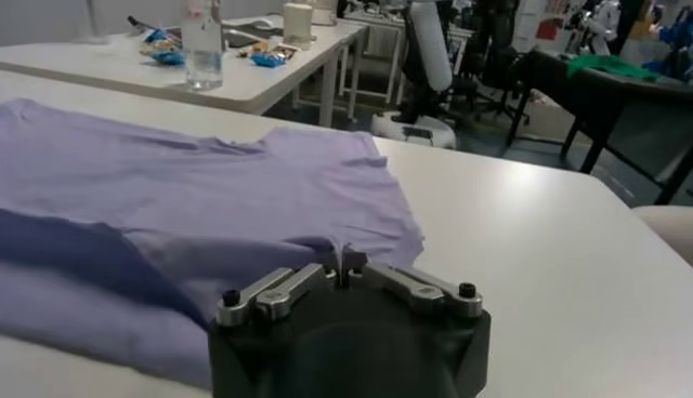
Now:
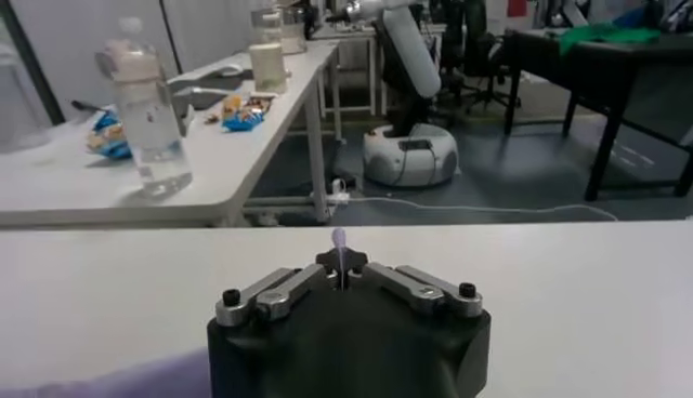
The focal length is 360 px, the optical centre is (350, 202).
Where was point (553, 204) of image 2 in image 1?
hidden
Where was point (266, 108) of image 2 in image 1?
[289, 56]
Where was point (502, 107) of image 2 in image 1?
[510, 120]
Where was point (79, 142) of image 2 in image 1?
[133, 48]
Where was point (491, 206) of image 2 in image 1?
hidden
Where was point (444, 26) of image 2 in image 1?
[470, 32]
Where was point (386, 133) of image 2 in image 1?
[393, 117]
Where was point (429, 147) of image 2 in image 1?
[429, 137]
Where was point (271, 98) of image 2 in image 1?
[294, 50]
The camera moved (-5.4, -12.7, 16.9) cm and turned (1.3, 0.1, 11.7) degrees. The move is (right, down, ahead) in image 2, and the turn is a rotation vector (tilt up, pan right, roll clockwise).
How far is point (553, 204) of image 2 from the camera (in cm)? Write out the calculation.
In image 1: hidden, so can't triangulate
Depth ≈ 195.5 cm
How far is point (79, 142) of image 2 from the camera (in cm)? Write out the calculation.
In image 1: (133, 48)
Lens distortion: small
With the camera's turn undone = (133, 48) rotated by (-1.3, -0.1, -11.7) degrees = (108, 104)
Disparity in y = 104 − 142 = -38 px
Pixels from centre = 104 − 202 = -98 px
Depth = (focal length × move down − pixels from centre × move ahead) ÷ disparity = (360 × (-12.7) − (-98) × 16.9) ÷ (-38) = (-4572 − (-1656.2)) ÷ (-38) = -2915.8 ÷ (-38) = 76.7 cm
